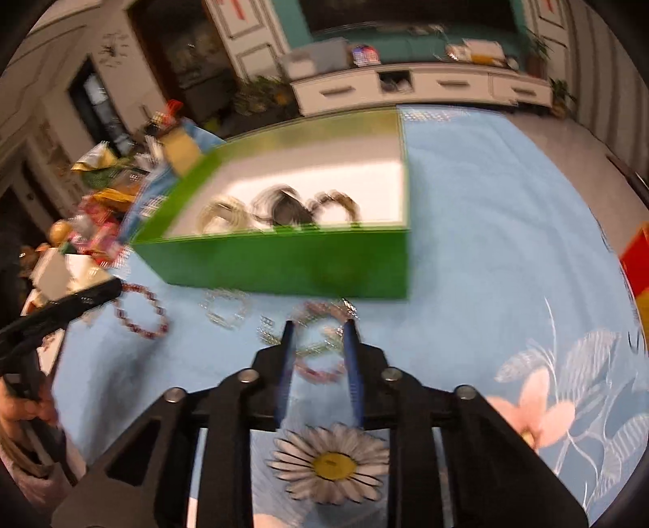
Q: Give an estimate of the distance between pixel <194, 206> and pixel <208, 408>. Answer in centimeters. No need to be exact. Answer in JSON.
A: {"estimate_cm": 31}
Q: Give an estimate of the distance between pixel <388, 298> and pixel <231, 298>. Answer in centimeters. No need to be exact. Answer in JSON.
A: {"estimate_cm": 14}
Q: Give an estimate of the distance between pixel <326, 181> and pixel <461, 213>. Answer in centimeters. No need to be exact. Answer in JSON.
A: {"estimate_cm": 17}
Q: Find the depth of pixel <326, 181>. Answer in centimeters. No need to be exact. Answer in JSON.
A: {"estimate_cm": 30}
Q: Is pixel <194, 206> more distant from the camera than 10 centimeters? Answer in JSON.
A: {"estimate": true}
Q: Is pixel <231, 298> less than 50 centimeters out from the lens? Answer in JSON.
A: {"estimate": true}
